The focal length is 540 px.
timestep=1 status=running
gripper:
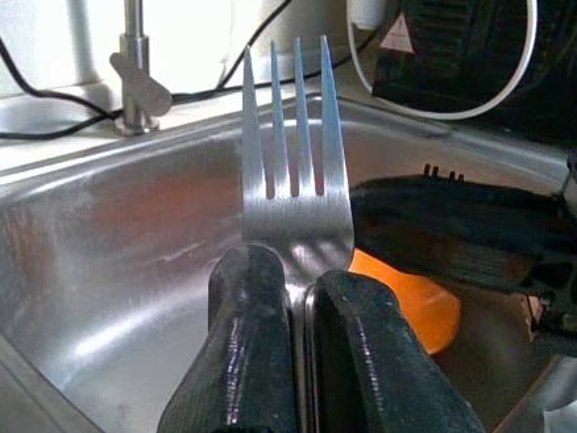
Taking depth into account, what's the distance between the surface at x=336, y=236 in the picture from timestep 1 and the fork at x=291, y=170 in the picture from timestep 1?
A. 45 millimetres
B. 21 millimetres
B
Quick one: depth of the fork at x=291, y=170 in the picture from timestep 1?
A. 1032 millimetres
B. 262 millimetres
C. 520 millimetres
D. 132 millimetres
D
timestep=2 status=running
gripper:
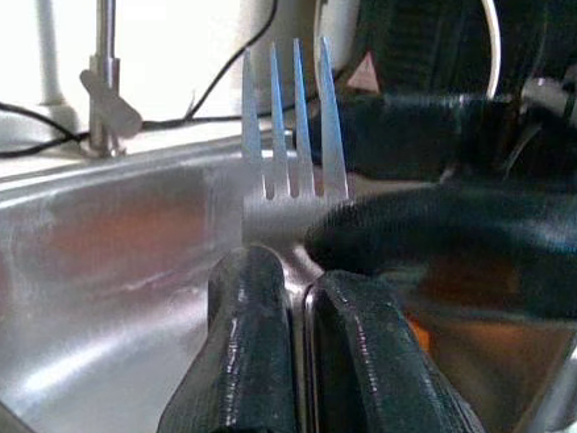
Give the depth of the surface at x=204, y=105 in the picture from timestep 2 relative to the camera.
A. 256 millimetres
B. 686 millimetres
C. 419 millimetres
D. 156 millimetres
B
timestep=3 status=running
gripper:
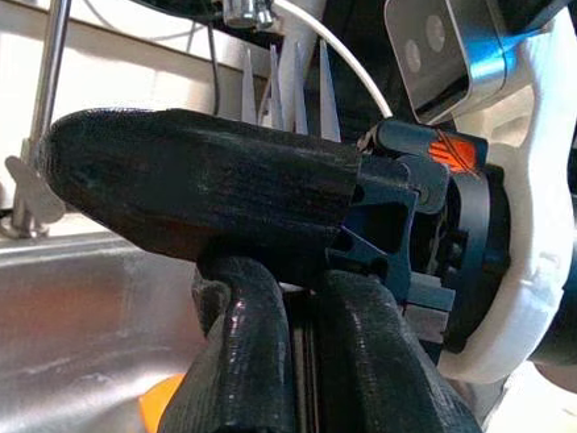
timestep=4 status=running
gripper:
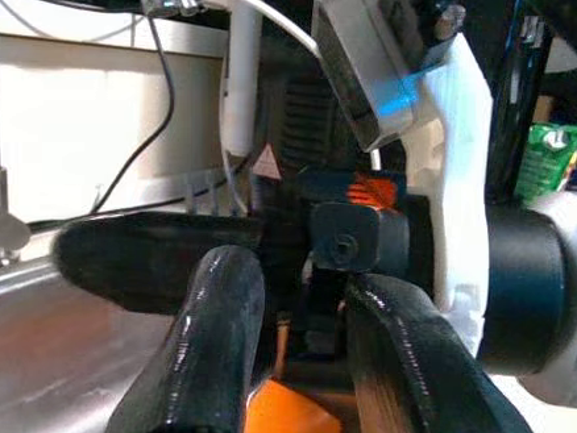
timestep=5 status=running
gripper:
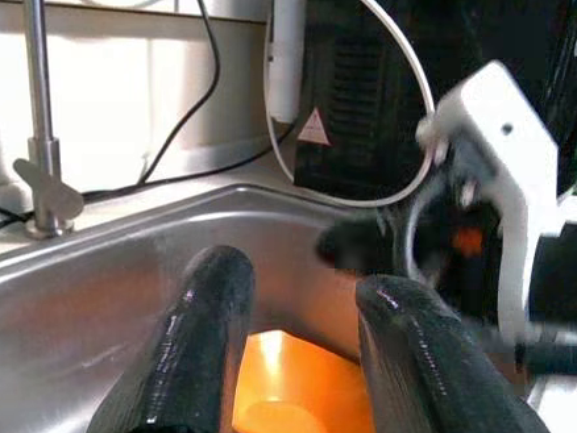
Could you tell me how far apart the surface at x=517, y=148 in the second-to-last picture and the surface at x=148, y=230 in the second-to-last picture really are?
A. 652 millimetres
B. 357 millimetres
A
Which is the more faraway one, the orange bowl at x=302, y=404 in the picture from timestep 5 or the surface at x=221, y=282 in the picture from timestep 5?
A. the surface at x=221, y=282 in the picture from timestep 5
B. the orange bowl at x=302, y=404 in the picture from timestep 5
B
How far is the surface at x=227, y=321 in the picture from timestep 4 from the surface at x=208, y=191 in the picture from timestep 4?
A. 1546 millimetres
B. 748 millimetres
B
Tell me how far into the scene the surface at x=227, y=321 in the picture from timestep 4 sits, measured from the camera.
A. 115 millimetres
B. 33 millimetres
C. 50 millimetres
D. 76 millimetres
D
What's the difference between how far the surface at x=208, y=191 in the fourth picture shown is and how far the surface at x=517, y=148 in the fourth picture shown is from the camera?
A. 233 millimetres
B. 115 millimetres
B
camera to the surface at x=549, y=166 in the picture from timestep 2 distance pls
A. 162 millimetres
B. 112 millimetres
A
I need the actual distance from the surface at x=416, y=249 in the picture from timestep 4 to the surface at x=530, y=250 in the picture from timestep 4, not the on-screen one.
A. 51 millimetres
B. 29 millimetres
B
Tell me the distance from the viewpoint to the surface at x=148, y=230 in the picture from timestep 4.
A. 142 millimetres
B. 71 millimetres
A
